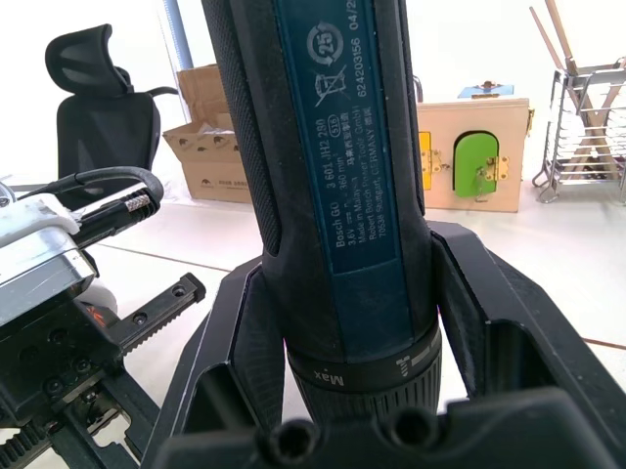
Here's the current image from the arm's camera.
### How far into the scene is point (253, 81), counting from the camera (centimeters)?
6.1 centimeters

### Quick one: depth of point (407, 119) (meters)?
0.065 meters

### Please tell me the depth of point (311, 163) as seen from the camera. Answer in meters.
0.064 meters

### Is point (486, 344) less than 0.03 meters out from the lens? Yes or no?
No

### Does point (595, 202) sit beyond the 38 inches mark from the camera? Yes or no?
No

